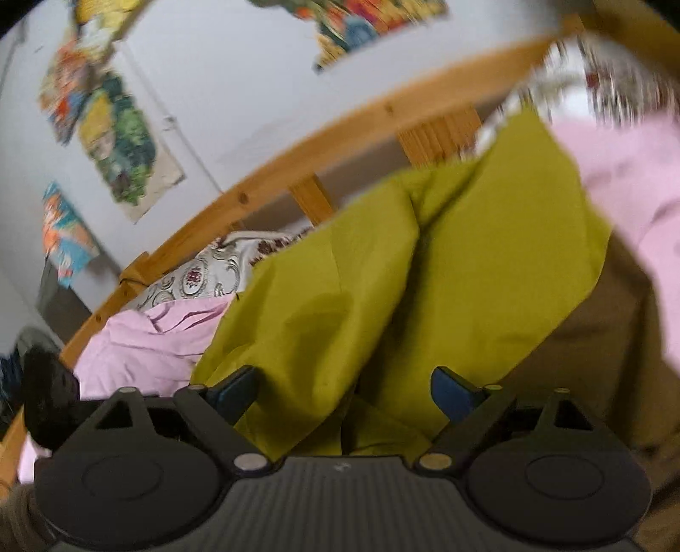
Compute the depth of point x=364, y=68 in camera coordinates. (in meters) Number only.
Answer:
0.383
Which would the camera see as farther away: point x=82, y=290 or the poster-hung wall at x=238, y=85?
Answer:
point x=82, y=290
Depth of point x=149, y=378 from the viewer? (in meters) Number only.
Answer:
0.407
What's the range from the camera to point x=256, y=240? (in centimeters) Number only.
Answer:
52.9
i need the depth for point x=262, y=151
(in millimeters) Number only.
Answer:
506
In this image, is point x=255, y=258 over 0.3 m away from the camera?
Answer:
yes
